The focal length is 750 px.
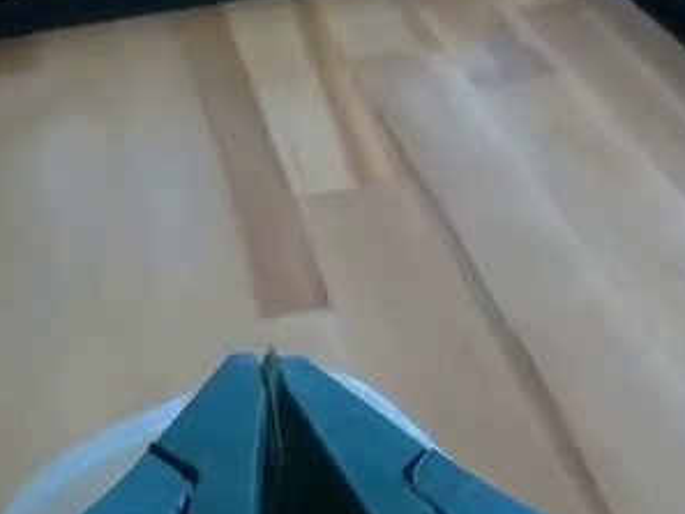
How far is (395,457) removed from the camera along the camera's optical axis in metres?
0.076

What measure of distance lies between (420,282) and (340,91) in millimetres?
111

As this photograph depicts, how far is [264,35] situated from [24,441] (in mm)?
228

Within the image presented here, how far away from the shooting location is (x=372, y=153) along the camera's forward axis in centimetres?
29.6

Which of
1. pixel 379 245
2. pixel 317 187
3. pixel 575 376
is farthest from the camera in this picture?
pixel 317 187

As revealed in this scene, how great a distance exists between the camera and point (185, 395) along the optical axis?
0.216 meters

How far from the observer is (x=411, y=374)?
225 mm

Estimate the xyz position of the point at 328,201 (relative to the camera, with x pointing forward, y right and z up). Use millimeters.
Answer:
(276, -6, 20)

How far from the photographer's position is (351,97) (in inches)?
12.70

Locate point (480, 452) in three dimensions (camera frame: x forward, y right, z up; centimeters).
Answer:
(20.9, 3.6, -5.2)

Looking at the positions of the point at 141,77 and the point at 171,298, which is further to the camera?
the point at 141,77

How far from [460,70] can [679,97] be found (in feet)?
0.280

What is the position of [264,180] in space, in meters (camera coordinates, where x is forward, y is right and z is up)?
(0.283, -0.030, 0.029)

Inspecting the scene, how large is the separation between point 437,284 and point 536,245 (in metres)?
0.038

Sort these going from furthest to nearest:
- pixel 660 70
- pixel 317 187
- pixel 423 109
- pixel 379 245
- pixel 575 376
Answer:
pixel 660 70 → pixel 423 109 → pixel 317 187 → pixel 379 245 → pixel 575 376

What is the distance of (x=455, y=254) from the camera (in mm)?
260

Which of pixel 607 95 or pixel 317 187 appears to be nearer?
pixel 317 187

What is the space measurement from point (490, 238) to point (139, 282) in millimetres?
119

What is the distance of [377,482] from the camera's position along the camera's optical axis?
0.070 m

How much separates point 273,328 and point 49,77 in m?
0.181

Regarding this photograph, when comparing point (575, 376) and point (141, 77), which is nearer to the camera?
point (575, 376)

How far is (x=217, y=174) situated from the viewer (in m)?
0.285

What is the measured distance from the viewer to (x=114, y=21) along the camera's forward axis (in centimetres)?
36.6
